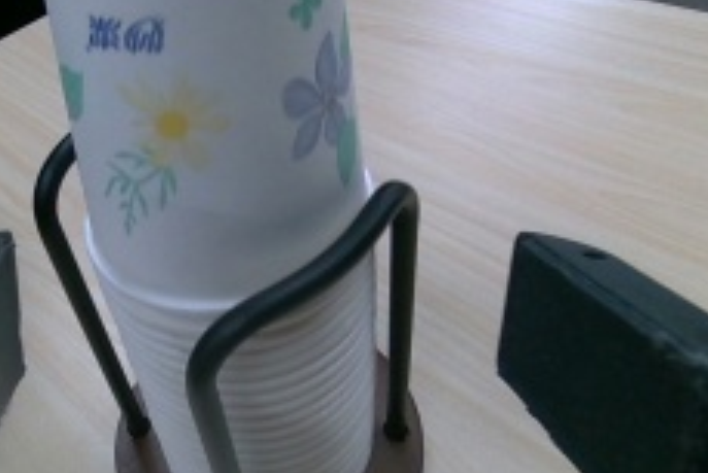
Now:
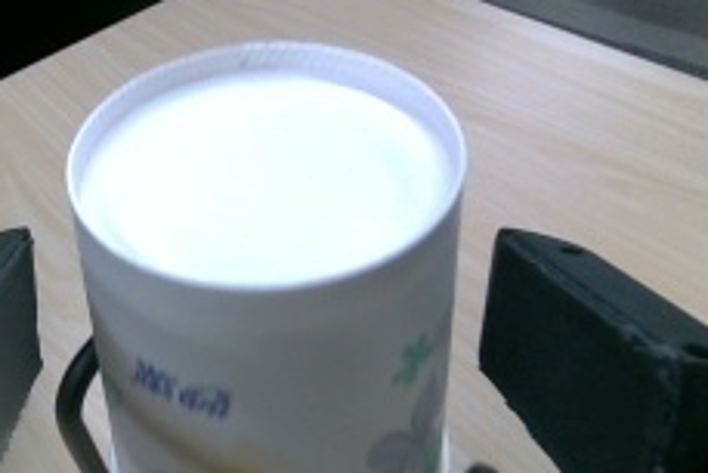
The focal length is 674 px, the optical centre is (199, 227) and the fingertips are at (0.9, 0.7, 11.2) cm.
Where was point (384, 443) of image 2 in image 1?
[294, 87]
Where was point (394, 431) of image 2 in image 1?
[300, 78]
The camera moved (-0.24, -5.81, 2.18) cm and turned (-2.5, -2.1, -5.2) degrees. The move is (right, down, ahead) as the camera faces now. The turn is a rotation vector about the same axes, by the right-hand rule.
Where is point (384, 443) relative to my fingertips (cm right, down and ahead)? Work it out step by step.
Same point in image 1: (294, 87)
Lens distortion: small
With the camera's turn undone = (294, 87) rotated by (2.5, 2.1, 5.2) degrees = (334, 66)
Disparity in y = 66 - 443 = -377 px
Pixels from centre = 66 - 227 = -161 px
Depth = (focal length * move down - pixels from centre * move ahead) / disparity = (674 * (-5.81) - (-161) * 2.18) / (-377) = (-3915.94 - (-350.98)) / (-377) = -3564.96 / (-377) = 9.5 cm
Right of the camera = (x - centre x) * depth / focal length = (384 - 199) * 9.5 / 674 = 2.6 cm
Down from the camera = (y - centre y) * depth / focal length = (443 - 227) * 9.5 / 674 = 3.0 cm
Offset = (right, down, depth) - fingertips = (2.6, 3.0, 9.5) - (0.9, 0.7, 11.2) = (1.7, 2.3, -1.7) cm
Between the fingers? maybe
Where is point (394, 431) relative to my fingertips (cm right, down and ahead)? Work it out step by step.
Same point in image 1: (300, 78)
Lens distortion: small
With the camera's turn undone = (300, 78) rotated by (2.5, 2.1, 5.2) degrees = (341, 57)
Disparity in y = 57 - 431 = -374 px
Pixels from centre = 57 - 227 = -170 px
Depth = (focal length * move down - pixels from centre * move ahead) / disparity = (674 * (-5.81) - (-170) * 2.18) / (-374) = (-3915.94 - (-370.6)) / (-374) = -3545.34 / (-374) = 9.5 cm
Right of the camera = (x - centre x) * depth / focal length = (394 - 199) * 9.5 / 674 = 2.7 cm
Down from the camera = (y - centre y) * depth / focal length = (431 - 227) * 9.5 / 674 = 2.9 cm
Offset = (right, down, depth) - fingertips = (2.7, 2.9, 9.5) - (0.9, 0.7, 11.2) = (1.8, 2.2, -1.7) cm
Between the fingers? maybe
